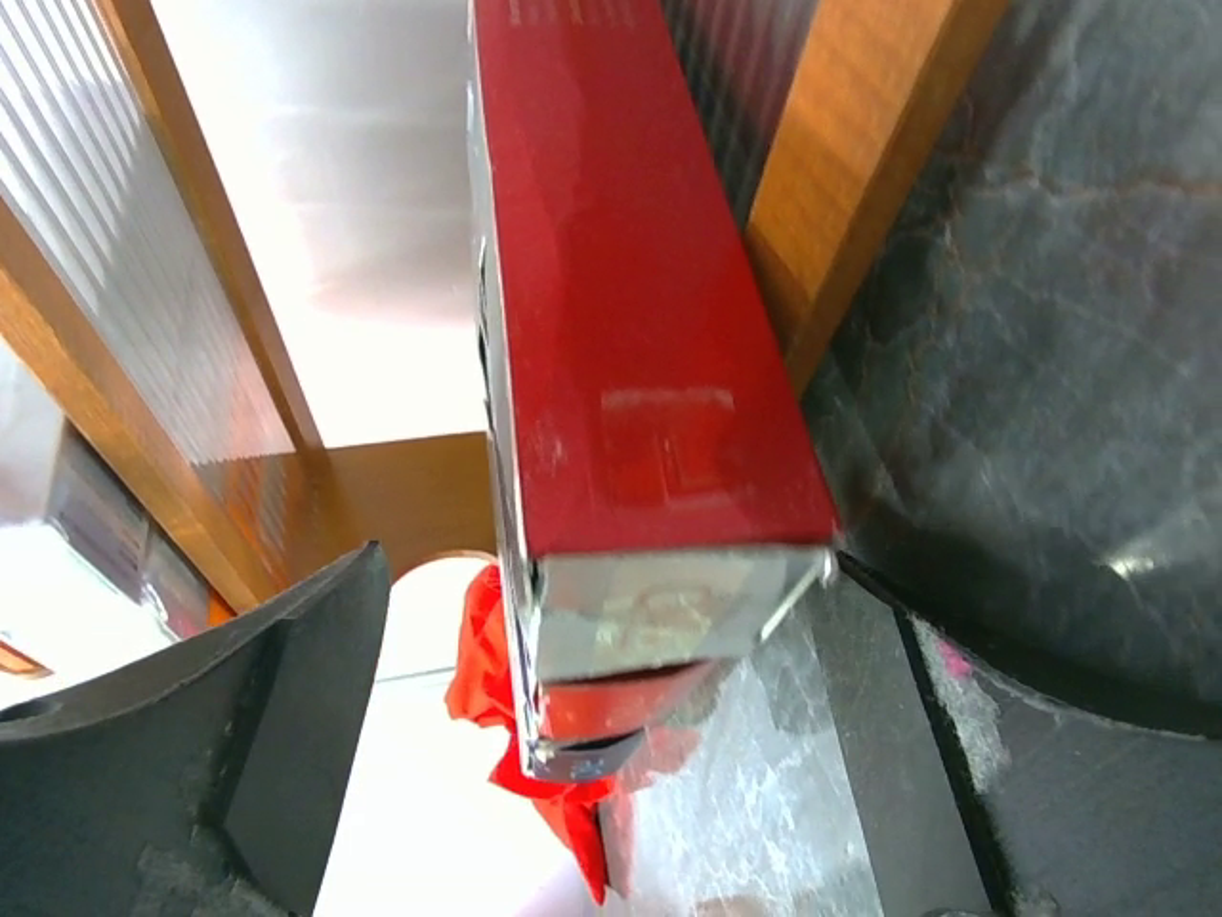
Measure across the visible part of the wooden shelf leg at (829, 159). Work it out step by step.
True size ≈ 2.0 cm
Opposite edges: (777, 132), (904, 198)
Size in pixels = √((904 − 777)² + (198 − 132)²) = 143 px
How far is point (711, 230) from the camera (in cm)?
11.9
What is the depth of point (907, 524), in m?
0.134
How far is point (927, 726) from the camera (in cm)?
9.5
